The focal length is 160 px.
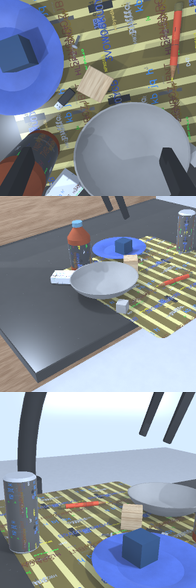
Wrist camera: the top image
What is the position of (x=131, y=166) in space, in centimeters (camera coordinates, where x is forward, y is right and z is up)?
(31.1, 6.4, -13.0)

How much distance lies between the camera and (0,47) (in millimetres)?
228

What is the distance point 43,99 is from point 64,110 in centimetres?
4.3

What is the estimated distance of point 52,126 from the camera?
0.979 feet

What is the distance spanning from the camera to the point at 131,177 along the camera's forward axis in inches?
12.24

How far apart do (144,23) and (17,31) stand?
21.1 centimetres

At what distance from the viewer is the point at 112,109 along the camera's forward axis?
26.5 cm

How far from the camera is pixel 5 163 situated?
19.2 cm

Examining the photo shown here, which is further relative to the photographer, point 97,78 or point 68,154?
point 68,154

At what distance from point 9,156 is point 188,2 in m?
0.353

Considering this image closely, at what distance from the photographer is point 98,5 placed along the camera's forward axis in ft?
0.871

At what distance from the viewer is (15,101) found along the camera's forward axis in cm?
27.8

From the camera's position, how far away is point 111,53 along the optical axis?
0.915 ft

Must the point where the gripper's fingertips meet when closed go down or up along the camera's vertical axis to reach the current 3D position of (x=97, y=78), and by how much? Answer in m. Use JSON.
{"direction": "up", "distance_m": 0.067}

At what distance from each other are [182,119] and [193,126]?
26 mm

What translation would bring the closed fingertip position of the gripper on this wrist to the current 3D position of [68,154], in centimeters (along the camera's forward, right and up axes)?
(19.7, -5.6, -6.8)

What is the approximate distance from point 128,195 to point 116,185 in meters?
0.027

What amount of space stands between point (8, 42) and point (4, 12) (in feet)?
0.214

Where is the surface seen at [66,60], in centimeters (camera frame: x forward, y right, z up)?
(27.9, -5.4, 6.5)

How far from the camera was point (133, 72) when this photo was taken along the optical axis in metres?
0.285

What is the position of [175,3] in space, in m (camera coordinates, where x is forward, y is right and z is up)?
(0.262, 0.122, 0.148)
